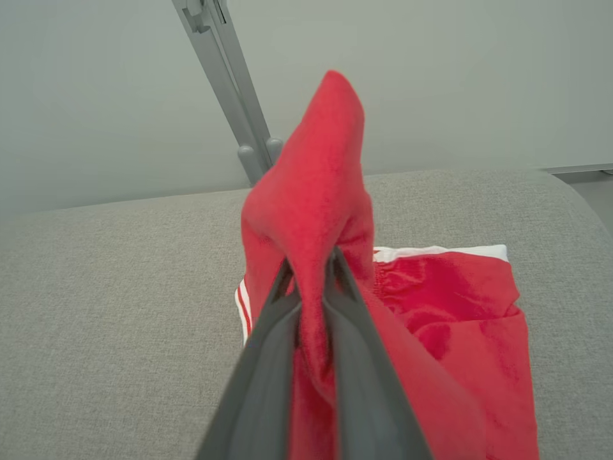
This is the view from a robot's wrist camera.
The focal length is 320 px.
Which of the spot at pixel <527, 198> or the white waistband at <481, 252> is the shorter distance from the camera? the white waistband at <481, 252>
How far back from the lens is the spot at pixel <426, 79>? roughly 53.2 centimetres
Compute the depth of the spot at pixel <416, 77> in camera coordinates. roughly 53.1 centimetres
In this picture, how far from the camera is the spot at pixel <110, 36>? roughly 48.8 centimetres
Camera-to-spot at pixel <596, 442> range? roughly 19.6 centimetres
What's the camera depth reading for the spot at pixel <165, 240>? roughly 36.1 centimetres
